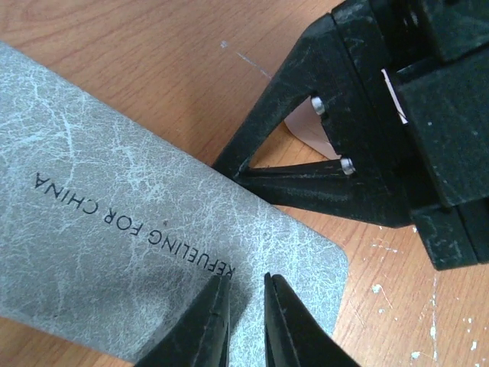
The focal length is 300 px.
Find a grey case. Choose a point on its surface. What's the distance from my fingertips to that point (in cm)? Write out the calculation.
Where the fingertips would meet: pixel (246, 294), depth ~ 9.5 cm
Grey case: pixel (118, 225), depth ~ 8.8 cm
Ahead = object depth - fingertip depth = 8.8 - 9.5 = -0.7 cm
Right of the fingertips ~ -3.8 cm
Down from the fingertips ~ -2.3 cm
Straight-line distance = sqrt(ahead**2 + right**2 + down**2) = sqrt((-0.7)**2 + (-3.8)**2 + (-2.3)**2) = 4.5 cm
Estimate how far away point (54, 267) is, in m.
0.079
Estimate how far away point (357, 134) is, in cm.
8.5
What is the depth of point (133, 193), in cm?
9.2
